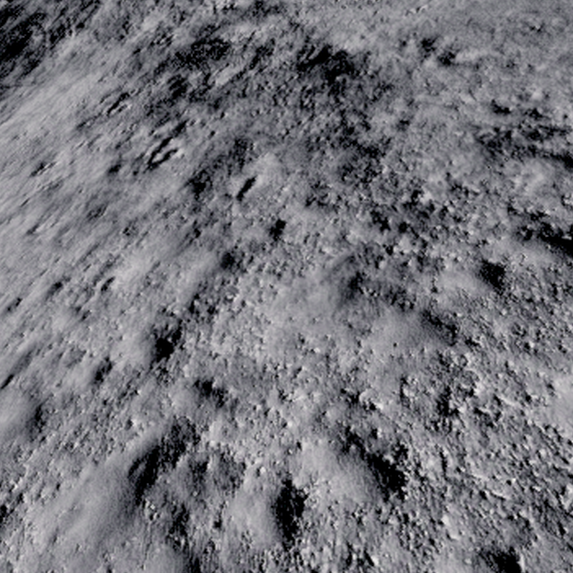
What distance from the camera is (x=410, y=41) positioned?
16.2m

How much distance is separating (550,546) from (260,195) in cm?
857

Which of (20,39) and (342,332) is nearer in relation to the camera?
(342,332)

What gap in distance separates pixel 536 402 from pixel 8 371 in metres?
8.07

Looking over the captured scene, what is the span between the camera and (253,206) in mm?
10923

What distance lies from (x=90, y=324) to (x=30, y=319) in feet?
5.71

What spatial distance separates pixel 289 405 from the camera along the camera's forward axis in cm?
624

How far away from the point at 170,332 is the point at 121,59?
2474cm

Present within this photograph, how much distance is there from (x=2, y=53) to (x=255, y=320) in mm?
46803

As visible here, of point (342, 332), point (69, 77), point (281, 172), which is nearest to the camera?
point (342, 332)

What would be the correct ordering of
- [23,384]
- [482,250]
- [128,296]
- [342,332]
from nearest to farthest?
[342,332]
[482,250]
[23,384]
[128,296]

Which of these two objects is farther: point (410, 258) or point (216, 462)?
point (410, 258)

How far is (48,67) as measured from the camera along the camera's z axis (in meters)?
33.9

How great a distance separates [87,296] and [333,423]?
246 inches

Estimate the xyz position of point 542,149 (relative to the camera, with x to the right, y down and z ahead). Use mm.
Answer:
(4307, -2266, 9323)

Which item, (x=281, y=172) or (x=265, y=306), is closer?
(x=265, y=306)

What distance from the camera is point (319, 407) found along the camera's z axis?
6.09 m

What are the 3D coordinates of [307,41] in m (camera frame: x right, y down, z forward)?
(0.69, -8.65, 19.63)

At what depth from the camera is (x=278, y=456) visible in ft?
18.6

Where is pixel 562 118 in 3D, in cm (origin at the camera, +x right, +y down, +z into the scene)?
(494, -297, 999)

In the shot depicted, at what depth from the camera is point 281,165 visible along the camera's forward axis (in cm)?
1216

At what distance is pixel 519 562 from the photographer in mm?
4160

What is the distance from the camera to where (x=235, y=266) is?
9237 mm
